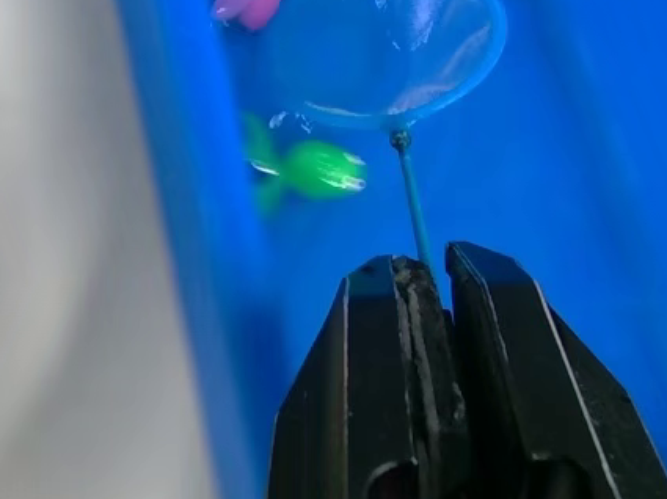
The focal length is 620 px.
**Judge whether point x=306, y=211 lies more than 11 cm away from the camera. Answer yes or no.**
yes

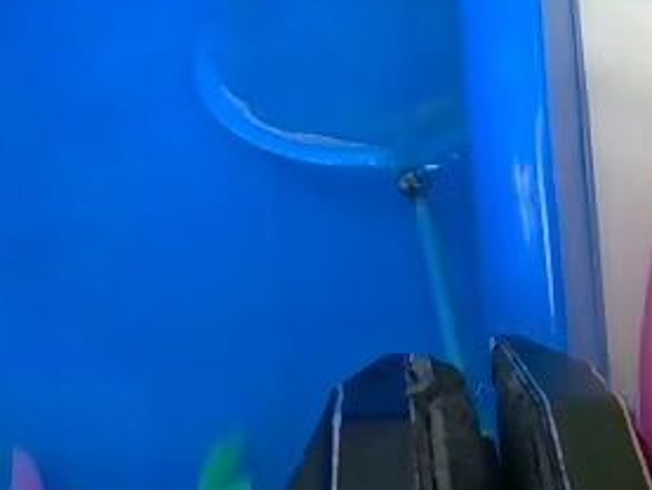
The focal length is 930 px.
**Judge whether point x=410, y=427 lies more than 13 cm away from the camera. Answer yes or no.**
no

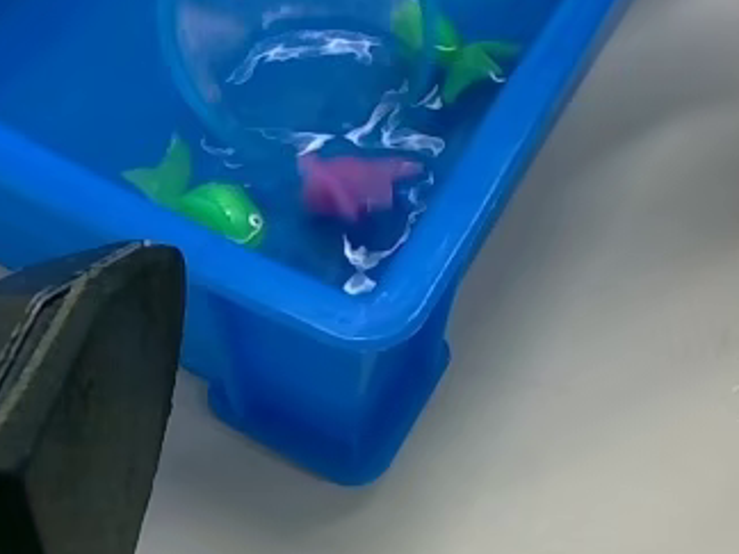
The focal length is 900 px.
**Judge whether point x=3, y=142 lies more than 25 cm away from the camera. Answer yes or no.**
no

